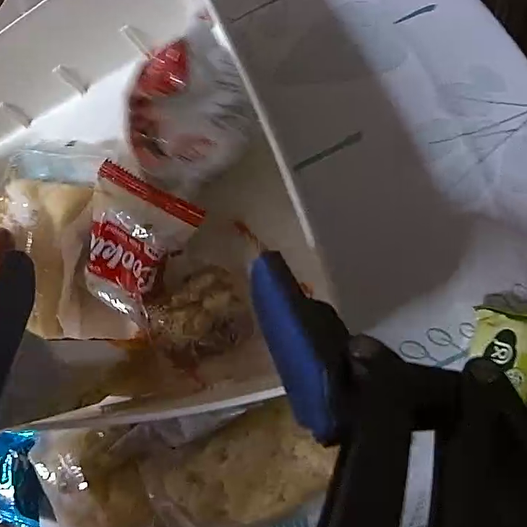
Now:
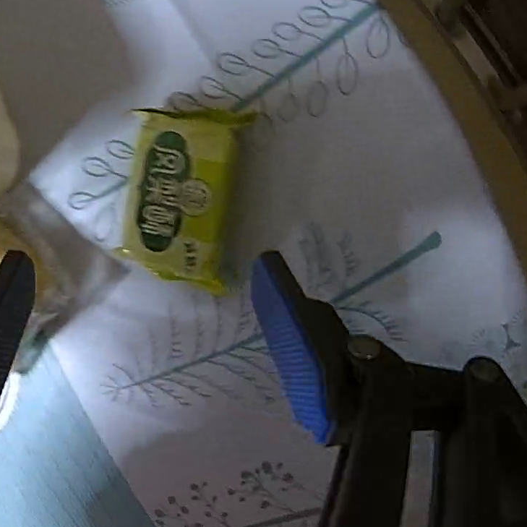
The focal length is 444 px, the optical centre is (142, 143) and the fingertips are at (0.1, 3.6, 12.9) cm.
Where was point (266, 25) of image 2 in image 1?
out of view
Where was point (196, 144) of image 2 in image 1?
[523, 341]
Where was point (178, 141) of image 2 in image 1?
[511, 337]
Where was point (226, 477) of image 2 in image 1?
out of view
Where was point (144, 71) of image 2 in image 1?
[472, 271]
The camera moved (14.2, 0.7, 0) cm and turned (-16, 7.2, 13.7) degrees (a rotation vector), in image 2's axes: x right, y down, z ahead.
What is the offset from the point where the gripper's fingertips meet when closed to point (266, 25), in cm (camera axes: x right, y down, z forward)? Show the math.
In image 1: out of view, so can't triangulate
Estimated depth ≈ 16.8 cm
Right of the camera ≈ 4.9 cm
Down from the camera ≈ -4.7 cm
From the fingertips = (right, down, depth) - fingertips = (4.9, -4.7, 16.8) - (0.1, 3.6, 12.9) = (4.8, -8.3, 3.9) cm
Between the fingers? no
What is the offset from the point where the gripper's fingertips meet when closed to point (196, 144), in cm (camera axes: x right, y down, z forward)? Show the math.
In image 1: (523, 341)
Lens distortion: too large to triangulate
Estimated depth ≈ 16.0 cm
Right of the camera = (x - centre x) * depth / focal length = (196 - 142) * 16.0 / 444 = 1.9 cm
Down from the camera = (y - centre y) * depth / focal length = (144 - 143) * 16.0 / 444 = 0.0 cm
From the fingertips = (right, down, depth) - fingertips = (1.9, 0.0, 16.0) - (0.1, 3.6, 12.9) = (1.8, -3.6, 3.1) cm
Between the fingers? no
